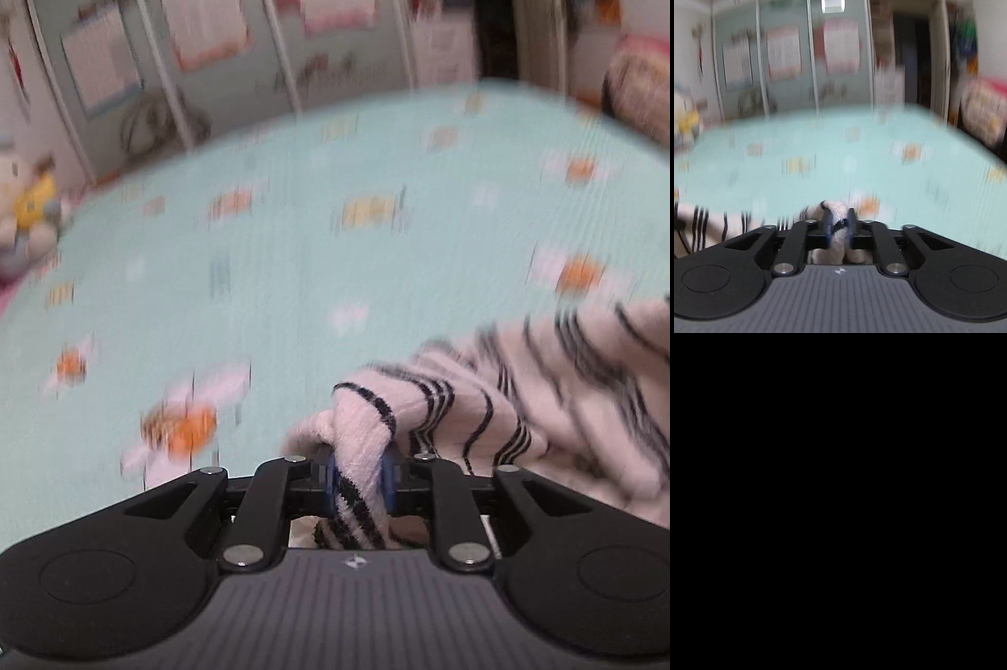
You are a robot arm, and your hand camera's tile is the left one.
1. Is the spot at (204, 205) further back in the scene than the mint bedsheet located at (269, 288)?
yes
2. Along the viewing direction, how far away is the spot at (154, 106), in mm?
Approximately 1770 mm.
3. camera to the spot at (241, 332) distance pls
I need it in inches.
Roughly 19.5 in.
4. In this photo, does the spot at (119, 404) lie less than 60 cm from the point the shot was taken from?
yes
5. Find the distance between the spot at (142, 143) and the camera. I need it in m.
Roughly 1.909 m.
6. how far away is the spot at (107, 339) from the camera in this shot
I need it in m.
I'd say 0.568 m.
